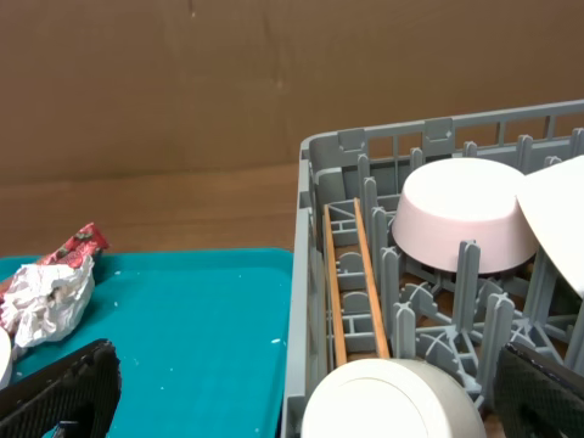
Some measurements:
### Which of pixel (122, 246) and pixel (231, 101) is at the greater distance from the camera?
Pixel (231, 101).

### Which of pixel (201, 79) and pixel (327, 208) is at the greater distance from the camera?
Pixel (201, 79).

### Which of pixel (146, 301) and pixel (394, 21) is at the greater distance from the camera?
Pixel (394, 21).

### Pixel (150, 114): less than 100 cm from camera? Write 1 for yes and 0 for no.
1

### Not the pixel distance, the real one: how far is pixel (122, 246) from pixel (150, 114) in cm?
24.1 cm.

